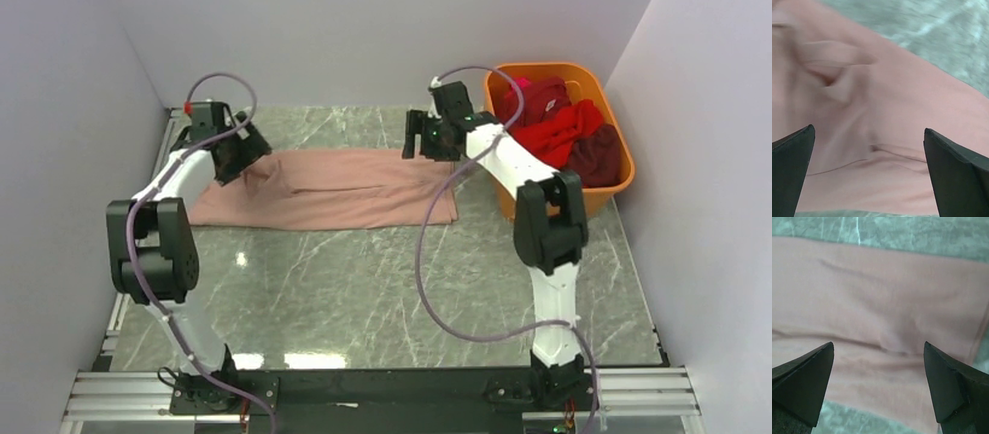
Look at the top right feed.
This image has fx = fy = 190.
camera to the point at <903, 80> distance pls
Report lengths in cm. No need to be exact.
approximately 27 cm
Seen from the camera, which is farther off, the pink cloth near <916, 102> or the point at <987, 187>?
the pink cloth near <916, 102>
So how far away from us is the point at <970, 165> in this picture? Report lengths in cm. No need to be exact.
approximately 8 cm
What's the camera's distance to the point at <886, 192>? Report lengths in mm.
approximately 292 mm
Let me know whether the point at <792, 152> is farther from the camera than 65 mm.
yes
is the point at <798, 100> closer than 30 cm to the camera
yes
